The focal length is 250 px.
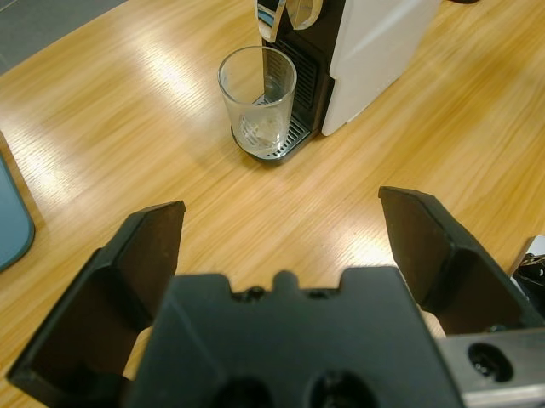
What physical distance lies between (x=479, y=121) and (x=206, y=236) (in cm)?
41.3

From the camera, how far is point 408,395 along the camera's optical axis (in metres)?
0.039

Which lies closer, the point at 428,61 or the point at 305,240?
the point at 305,240

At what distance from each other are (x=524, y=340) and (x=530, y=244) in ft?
1.180

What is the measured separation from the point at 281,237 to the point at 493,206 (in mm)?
274

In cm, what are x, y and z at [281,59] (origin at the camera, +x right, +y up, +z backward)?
(0.3, 15.2, -23.8)

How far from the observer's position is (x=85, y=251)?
28.4 centimetres

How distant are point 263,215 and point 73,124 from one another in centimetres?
28.6

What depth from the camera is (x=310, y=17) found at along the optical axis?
190 millimetres

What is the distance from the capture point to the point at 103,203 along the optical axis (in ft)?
0.993

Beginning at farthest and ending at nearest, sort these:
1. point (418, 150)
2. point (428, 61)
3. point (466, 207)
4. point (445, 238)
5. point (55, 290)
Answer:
point (428, 61) > point (418, 150) > point (466, 207) > point (55, 290) > point (445, 238)

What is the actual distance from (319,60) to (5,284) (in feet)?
1.324

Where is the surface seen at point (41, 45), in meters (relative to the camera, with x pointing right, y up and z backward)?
(-1.349, 0.997, -1.370)

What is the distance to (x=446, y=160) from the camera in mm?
339

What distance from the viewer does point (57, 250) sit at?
28.3 centimetres

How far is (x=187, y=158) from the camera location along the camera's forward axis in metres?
0.326

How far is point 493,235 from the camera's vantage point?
0.308m

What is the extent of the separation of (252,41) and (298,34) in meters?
0.216

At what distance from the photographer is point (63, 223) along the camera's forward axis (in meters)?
0.293

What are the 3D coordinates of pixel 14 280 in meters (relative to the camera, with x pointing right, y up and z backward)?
(-0.292, -0.066, -0.271)

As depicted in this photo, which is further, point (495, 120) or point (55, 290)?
point (495, 120)

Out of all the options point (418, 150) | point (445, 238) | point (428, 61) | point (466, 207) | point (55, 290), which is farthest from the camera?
point (428, 61)

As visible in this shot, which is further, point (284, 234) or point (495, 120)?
point (495, 120)
